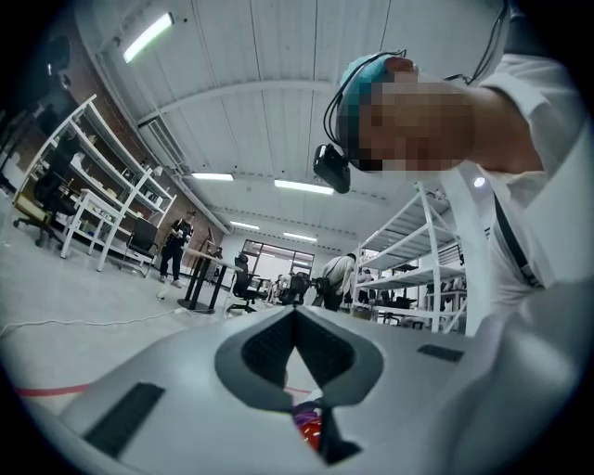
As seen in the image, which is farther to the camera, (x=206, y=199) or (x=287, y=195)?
(x=206, y=199)

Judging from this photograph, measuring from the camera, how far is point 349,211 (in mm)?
3463

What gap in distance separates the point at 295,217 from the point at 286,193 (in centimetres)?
114.1

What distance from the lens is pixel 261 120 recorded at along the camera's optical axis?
1.78 metres

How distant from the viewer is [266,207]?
13.753ft

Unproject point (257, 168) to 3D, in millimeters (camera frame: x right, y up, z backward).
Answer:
(-807, 1490, -2784)

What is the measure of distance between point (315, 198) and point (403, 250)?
7.449 ft

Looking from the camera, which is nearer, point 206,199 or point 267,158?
point 267,158

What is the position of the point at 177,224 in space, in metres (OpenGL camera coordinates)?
(-2.497, 0.283, -2.463)

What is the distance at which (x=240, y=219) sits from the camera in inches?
192.21

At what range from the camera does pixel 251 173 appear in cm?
293.3

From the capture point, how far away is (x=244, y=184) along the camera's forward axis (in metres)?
3.36

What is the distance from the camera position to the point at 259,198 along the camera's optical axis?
12.677 ft

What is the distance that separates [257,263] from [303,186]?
11.773 ft

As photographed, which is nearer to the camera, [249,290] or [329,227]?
[249,290]

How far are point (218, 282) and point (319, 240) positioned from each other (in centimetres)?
396.9

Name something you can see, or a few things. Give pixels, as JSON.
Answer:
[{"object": "white ribbed ceiling", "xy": [306, 84]}]

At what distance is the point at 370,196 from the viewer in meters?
2.78
